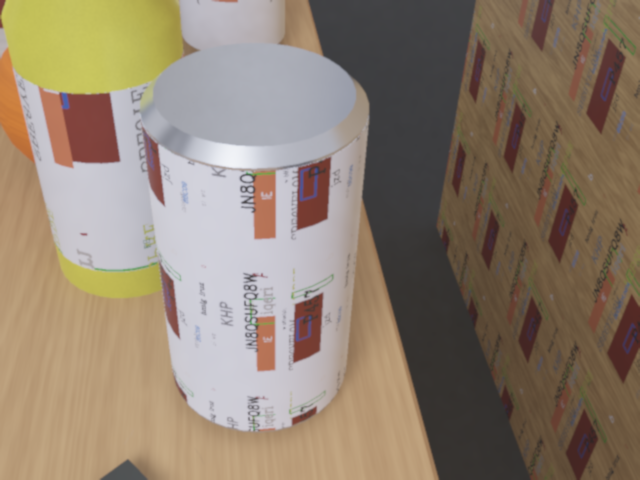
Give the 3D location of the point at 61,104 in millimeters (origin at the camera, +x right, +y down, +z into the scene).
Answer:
(-89, -47, 271)

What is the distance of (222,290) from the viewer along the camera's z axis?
234 millimetres

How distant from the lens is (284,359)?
255 millimetres

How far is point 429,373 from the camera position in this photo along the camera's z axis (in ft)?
4.035

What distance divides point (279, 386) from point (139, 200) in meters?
0.093

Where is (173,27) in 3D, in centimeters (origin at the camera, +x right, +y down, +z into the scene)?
(-5.1, -7.4, 27.6)

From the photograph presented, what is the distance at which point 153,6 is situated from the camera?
26.7 centimetres

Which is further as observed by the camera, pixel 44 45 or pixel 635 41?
pixel 635 41

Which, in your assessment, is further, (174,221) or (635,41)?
(635,41)

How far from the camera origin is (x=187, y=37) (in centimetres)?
49.1

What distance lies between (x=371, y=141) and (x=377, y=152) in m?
0.043

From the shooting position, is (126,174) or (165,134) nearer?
(165,134)

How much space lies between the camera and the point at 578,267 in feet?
2.988

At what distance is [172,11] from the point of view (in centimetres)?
27.6

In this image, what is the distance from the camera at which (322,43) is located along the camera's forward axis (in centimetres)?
205.7

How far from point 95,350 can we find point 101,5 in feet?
0.432

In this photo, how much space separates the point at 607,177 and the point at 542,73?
208 millimetres
